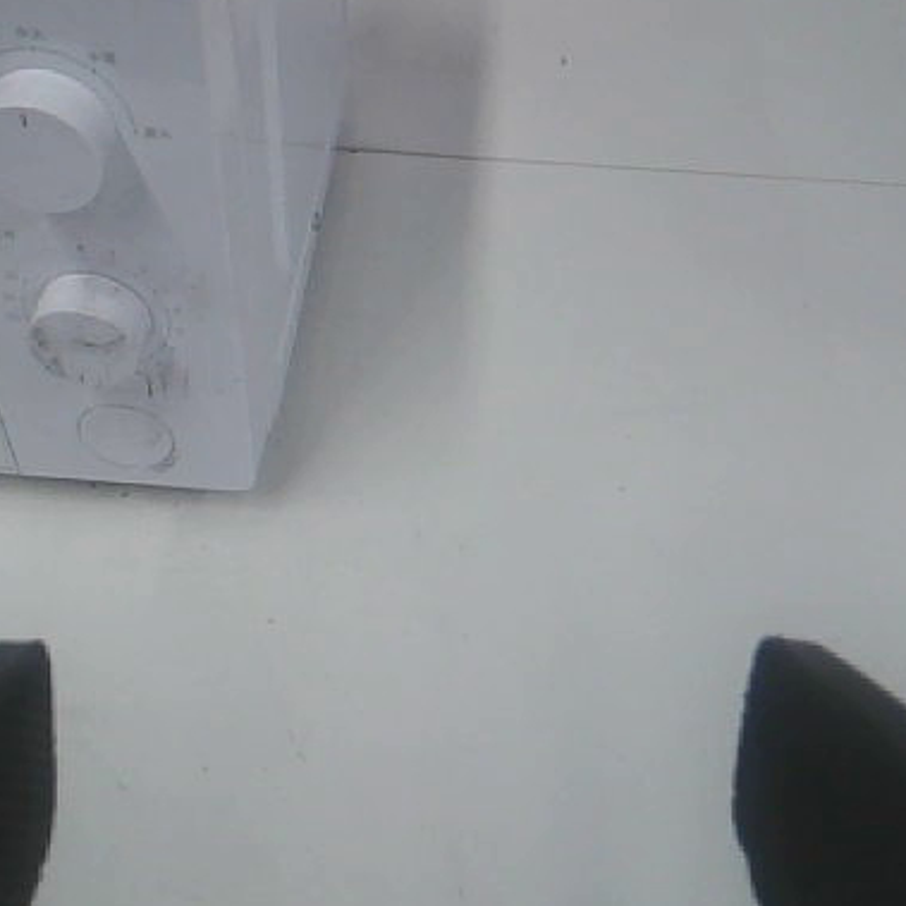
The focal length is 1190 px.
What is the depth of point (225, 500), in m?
0.482
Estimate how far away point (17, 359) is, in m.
0.417
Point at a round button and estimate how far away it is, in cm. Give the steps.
Pixel: (132, 438)
Edges: (82, 437), (173, 437)
Span in pixels = 173 - 82 = 91 px
True span ≈ 3.4 cm
Distance = focal length × true span / span in pixels = 1190 × 3.4 / 91 = 44.5 cm
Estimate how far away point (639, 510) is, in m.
0.483
